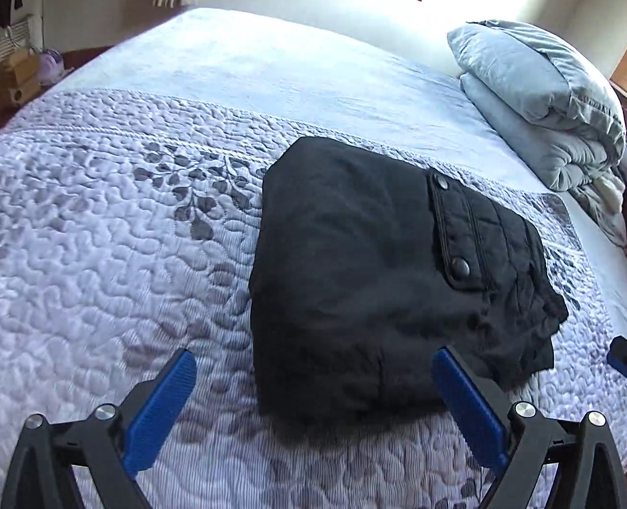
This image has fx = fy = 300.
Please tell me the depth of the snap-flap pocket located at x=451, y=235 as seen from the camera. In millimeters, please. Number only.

237

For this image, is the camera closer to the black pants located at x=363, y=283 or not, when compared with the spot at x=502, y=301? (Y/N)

Y

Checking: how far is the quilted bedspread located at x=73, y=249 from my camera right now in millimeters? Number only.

212

